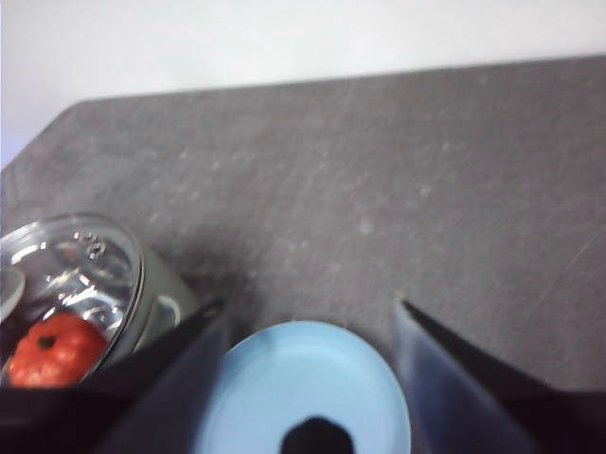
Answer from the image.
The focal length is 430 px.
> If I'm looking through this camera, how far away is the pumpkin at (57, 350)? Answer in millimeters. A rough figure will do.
Approx. 369 millimeters.
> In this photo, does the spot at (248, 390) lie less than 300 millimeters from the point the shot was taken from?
No.
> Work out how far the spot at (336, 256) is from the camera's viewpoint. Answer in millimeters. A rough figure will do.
Approx. 486 millimeters.
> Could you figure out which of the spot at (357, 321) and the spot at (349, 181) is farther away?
The spot at (349, 181).
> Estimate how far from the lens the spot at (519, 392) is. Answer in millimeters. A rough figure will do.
Approx. 78 millimeters.
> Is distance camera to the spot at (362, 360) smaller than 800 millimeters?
Yes.
